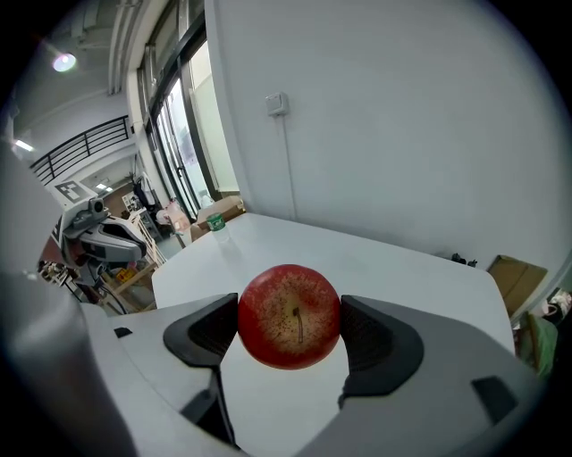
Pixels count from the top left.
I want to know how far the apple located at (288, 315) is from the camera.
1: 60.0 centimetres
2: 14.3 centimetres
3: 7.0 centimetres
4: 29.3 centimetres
3
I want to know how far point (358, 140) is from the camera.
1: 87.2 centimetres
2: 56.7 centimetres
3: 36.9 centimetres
3
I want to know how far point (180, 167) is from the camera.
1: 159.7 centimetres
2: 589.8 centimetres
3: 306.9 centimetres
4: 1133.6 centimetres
1
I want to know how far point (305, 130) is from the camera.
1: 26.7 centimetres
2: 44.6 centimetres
2
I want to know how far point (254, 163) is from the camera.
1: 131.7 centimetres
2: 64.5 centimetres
2
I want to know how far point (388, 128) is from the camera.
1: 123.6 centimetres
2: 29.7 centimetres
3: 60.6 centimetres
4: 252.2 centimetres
2
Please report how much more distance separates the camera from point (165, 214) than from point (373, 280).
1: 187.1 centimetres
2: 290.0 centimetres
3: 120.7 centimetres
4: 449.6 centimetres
1
